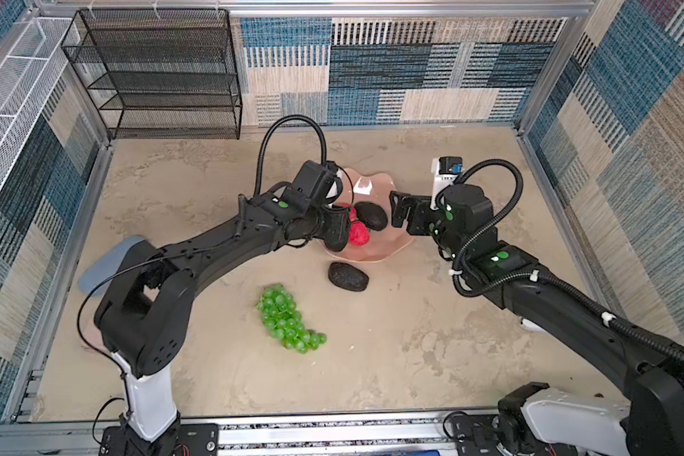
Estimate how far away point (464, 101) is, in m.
1.22
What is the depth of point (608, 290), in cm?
95.7
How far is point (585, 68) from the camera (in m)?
1.01
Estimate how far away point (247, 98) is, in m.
1.18
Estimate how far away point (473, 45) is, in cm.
108.7
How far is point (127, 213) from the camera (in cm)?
106.2
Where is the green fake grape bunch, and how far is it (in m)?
(280, 314), 0.870 m
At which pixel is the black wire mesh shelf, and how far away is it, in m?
(141, 71), 1.117 m
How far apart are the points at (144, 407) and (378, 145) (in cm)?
83.9
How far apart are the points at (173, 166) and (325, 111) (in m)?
0.44
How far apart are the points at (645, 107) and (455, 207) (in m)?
0.51
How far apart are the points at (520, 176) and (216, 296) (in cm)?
63.9
